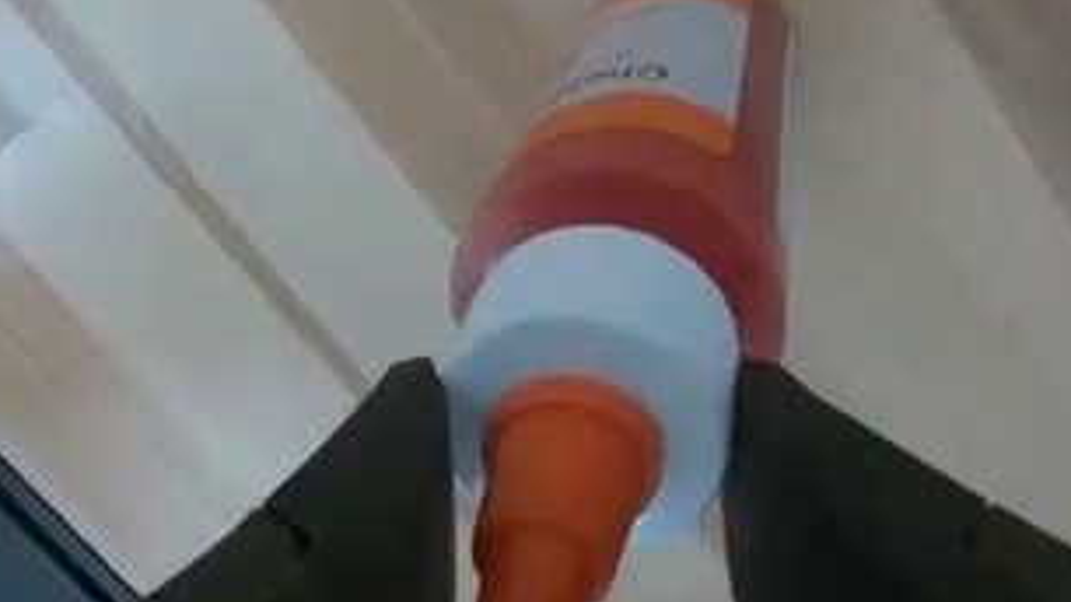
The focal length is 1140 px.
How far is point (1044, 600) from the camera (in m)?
0.062
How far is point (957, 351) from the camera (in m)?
0.194
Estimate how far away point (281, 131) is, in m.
0.211
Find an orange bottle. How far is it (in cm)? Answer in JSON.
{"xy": [617, 288], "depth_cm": 9.9}
